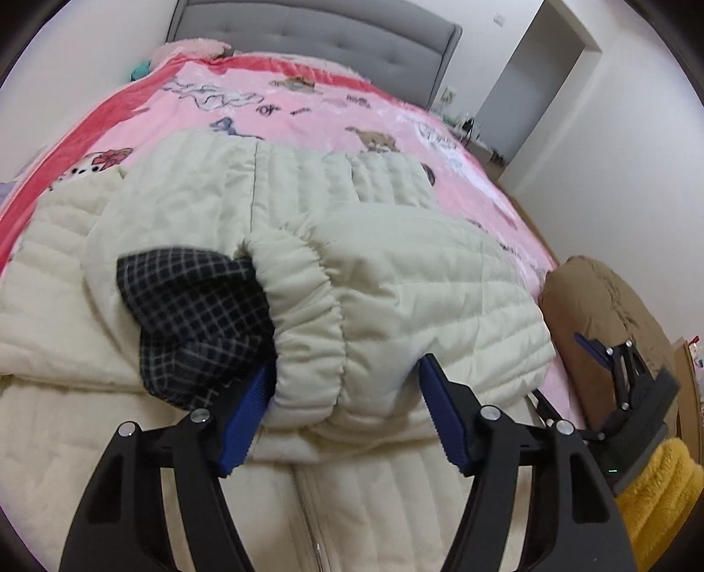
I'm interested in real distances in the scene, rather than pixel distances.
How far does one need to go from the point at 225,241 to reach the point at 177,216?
0.124 ft

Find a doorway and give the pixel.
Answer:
(541, 88)

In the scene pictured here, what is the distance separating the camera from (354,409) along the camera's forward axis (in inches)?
4.07

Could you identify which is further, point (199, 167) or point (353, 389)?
point (199, 167)

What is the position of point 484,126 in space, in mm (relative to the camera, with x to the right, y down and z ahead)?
(1405, -1708, 2270)

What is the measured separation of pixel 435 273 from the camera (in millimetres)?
123

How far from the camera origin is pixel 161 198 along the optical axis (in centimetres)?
13.8

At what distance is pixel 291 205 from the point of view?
17.9cm

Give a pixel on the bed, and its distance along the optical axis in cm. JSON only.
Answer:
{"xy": [307, 114], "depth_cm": 54.8}

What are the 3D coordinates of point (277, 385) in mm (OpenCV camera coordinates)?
(-28, 37, 94)

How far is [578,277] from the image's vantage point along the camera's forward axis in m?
0.32

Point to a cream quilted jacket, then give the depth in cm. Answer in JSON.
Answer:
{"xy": [198, 198], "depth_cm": 15.4}

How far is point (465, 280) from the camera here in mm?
137

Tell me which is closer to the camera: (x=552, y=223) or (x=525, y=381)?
(x=525, y=381)

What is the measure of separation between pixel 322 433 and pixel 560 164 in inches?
110.63

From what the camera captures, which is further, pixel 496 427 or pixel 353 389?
pixel 353 389

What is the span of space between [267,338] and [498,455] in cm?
9.5

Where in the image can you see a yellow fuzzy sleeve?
(661, 497)

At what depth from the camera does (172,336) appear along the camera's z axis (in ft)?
0.28

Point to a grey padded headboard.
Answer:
(317, 39)

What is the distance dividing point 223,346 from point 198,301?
0.064 ft

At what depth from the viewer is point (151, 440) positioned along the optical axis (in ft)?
0.18
